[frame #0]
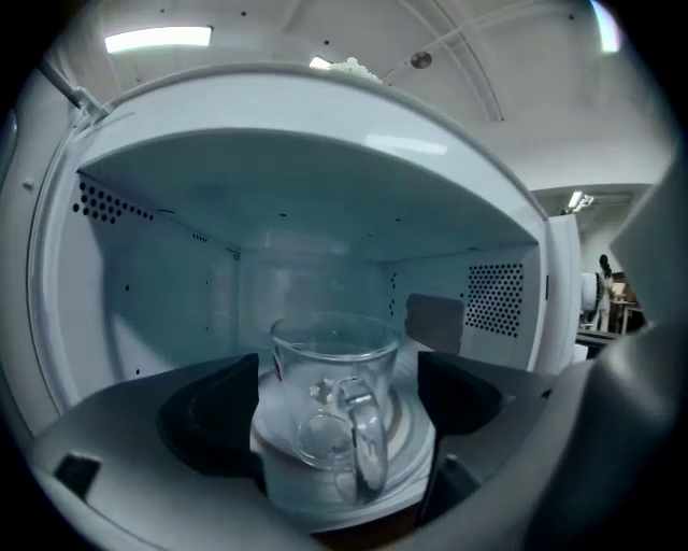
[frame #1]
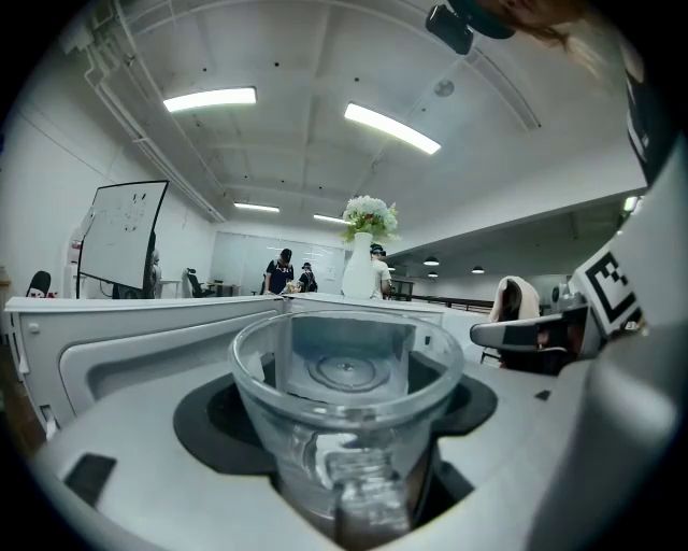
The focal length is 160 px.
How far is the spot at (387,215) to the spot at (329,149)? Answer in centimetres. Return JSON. {"estimate_cm": 347.3}
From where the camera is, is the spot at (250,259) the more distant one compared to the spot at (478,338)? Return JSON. {"estimate": true}
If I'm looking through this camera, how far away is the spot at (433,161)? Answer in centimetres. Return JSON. {"estimate_cm": 270.4}
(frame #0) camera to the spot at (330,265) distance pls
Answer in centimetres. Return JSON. {"estimate_cm": 30.3}
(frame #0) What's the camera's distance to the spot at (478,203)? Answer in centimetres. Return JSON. {"estimate_cm": 6.2}
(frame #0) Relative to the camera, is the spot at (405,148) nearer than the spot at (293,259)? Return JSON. {"estimate": true}
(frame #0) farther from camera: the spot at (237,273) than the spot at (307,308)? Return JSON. {"estimate": false}
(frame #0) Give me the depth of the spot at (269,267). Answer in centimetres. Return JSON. {"estimate_cm": 27.3}
